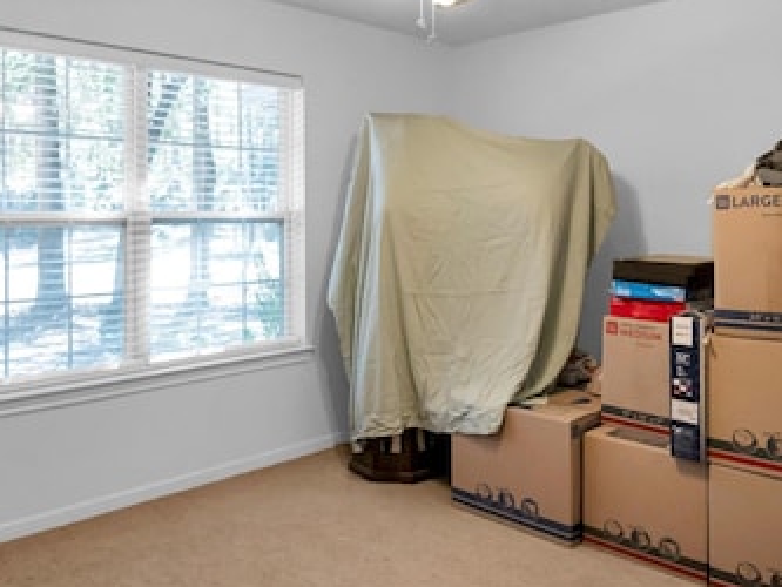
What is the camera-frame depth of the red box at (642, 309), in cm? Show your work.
Opposite edges: (608, 303), (685, 311)
Actual span across the view ≈ 31.8 cm
Span in the image = √((685 − 608)² + (311 − 303)²) = 77 px
Focal length ≈ 760 px
Distance = focal length × actual span ÷ span in the image = 760 × 31.8 ÷ 77 = 313.9 cm
